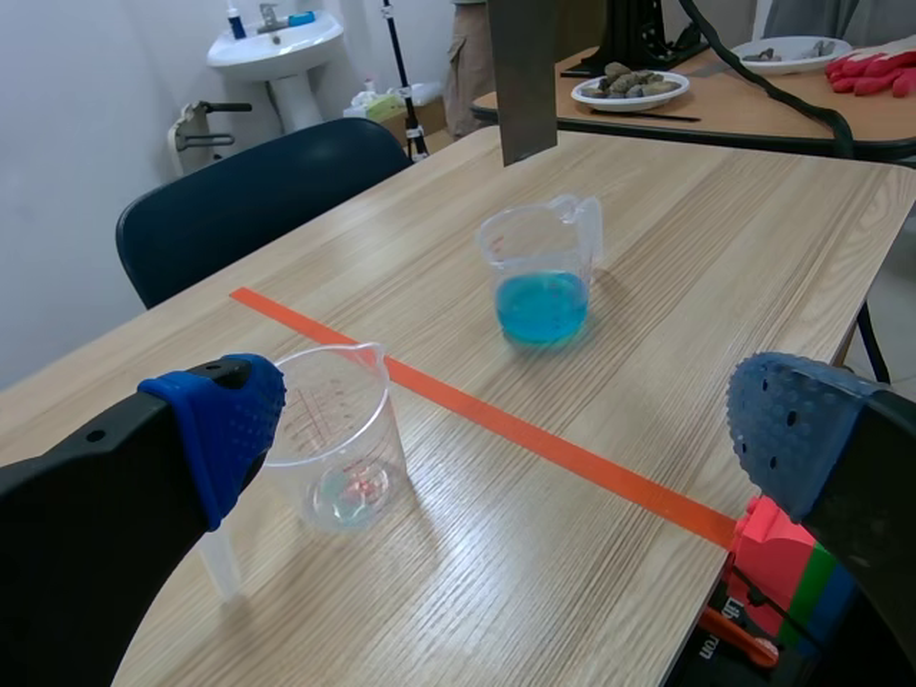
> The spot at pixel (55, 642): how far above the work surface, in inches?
about 9.1 in
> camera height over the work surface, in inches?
about 11.4 in
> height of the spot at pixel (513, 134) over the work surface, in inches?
about 6.6 in
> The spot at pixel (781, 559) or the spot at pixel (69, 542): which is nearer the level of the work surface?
the spot at pixel (781, 559)
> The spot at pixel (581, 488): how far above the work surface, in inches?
about 0.0 in
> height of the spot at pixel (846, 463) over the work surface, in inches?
about 8.6 in
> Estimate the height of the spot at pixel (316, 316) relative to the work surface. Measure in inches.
about 0.0 in
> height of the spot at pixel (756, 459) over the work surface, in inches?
about 8.0 in
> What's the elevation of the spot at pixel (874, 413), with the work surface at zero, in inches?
about 8.9 in
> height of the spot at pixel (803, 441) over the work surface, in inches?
about 8.4 in
